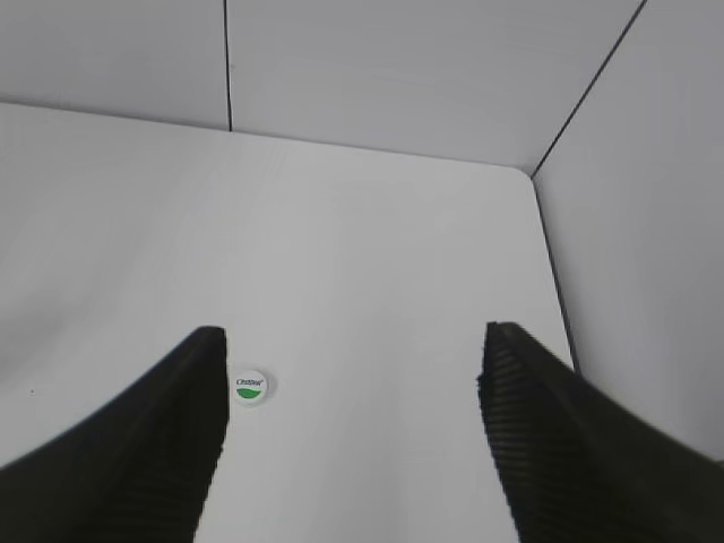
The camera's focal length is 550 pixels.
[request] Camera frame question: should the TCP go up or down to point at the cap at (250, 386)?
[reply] down
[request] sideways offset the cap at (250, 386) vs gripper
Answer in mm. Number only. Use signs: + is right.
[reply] -92
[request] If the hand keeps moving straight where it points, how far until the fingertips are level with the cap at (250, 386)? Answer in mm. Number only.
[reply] 305
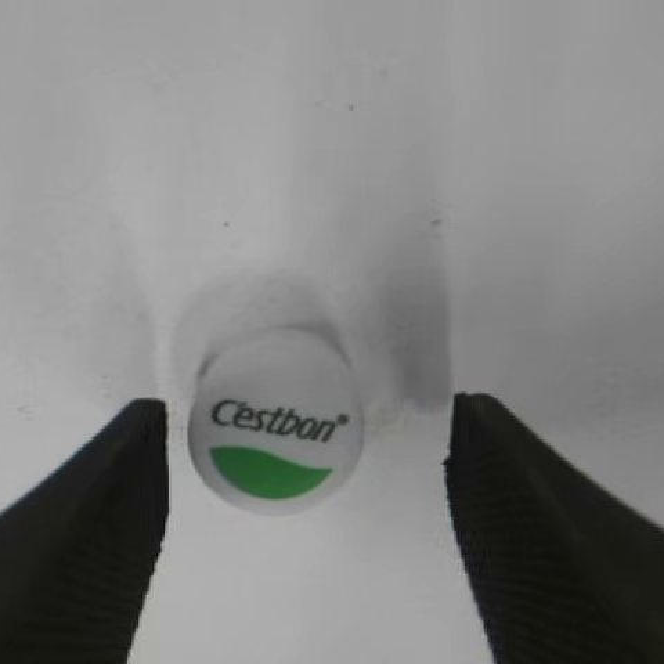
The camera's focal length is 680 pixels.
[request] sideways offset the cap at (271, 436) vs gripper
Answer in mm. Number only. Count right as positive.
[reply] -7
